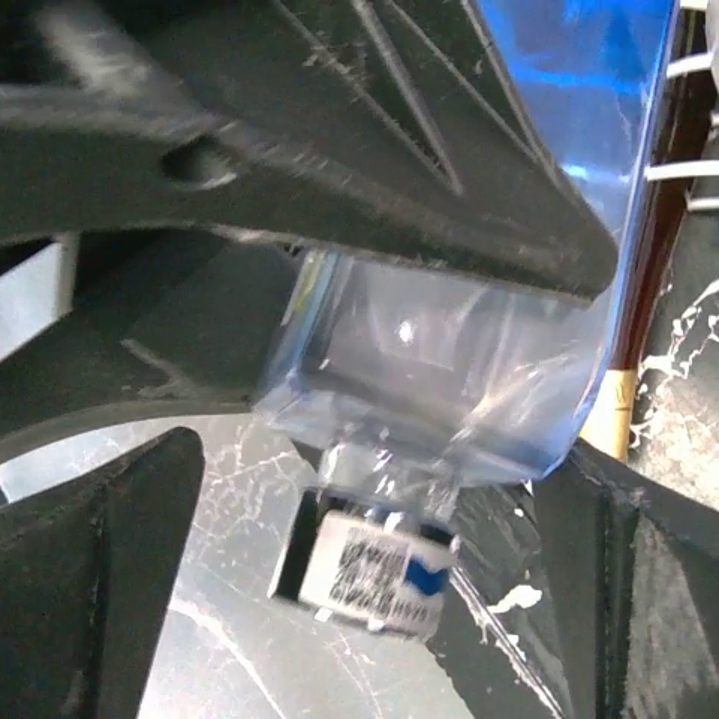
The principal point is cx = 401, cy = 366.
from the fingertips to the blue bottle, what's the x, y, z offset in millimetres? axes are x right, y down, z forward.

(13, -16, -38)

